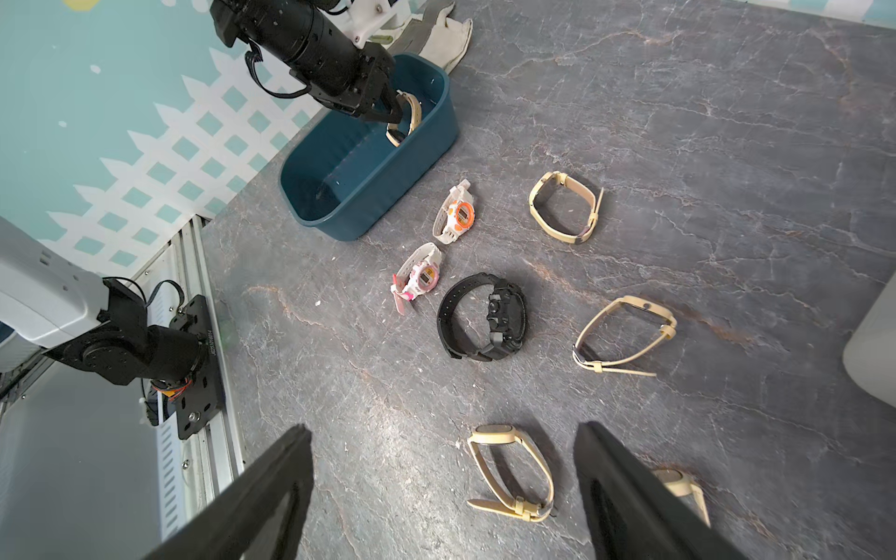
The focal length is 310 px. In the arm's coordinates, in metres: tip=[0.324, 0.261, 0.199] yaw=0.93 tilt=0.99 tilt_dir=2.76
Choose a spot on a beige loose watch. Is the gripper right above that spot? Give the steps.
Beige loose watch: pixel (509, 475)
Where the gripper would land: (526, 448)
Offset right in the picture ≈ -0.018 m
Offset up in the picture ≈ -0.019 m
Picture right, in the arm's axes = (cos(yaw), sin(yaw)) = (cos(0.93), sin(0.93)) = (0.598, 0.802)
Picture up, in the arm's axes = (-sin(yaw), cos(yaw)) = (-0.802, 0.598)
Move = offset right × picture right + offset up × picture up = -0.018 × (0.598, 0.802) + (-0.019) × (-0.802, 0.598) = (0.004, -0.026) m
New position = tip + move = (0.324, 0.261) + (0.004, -0.026) = (0.328, 0.235) m
Distance to move = √(0.004² + (-0.026)²) = 0.026 m
Lined up (within 0.02 m)? 0.026 ≥ 0.02, so no
